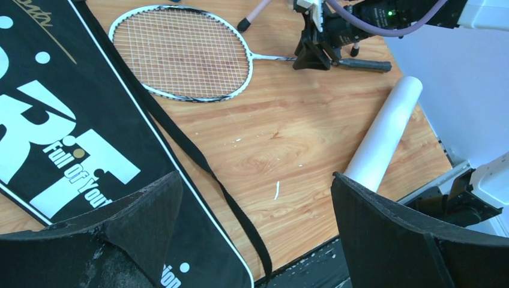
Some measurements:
For alignment with the black bag lettered SPORT near (x=59, y=120), is a rightward move of the end effector required? Yes or no?
=> No.
Give the along-axis distance from the fingertip plane to the black bag lettered SPORT near (x=59, y=120).
=> Approximately 14.2 cm.
